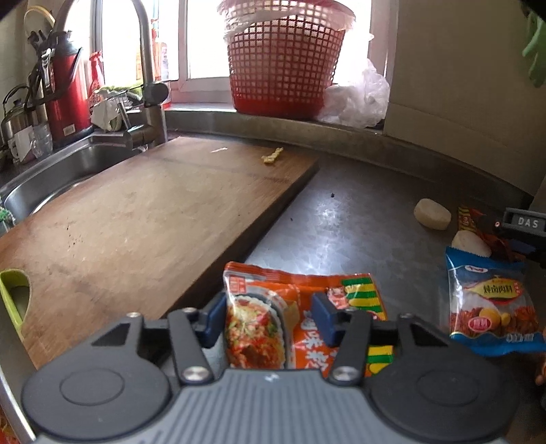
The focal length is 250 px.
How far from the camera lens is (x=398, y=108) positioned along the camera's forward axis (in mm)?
325

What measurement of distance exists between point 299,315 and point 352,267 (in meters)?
0.086

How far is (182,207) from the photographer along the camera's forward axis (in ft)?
0.742

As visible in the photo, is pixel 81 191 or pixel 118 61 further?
pixel 118 61

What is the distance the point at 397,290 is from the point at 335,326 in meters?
0.106

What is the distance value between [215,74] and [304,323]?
0.675m

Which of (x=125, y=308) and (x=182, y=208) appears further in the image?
(x=182, y=208)

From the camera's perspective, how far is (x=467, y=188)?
1.040ft

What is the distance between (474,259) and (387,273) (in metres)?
0.089

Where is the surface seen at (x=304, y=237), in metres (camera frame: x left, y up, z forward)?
(-0.029, 0.001, 0.223)

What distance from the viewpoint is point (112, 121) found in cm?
38.7

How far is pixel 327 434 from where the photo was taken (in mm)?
38

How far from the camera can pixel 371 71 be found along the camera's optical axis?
336 millimetres

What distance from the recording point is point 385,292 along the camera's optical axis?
0.174 metres

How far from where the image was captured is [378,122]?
0.366 m

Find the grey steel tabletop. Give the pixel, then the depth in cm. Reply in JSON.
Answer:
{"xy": [341, 218], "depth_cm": 24.8}

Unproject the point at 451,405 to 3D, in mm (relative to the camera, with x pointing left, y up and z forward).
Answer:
(-42, -39, 38)

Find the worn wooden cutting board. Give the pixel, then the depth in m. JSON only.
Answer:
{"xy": [143, 222], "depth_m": 0.204}

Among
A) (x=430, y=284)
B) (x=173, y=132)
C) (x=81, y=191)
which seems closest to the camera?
(x=430, y=284)
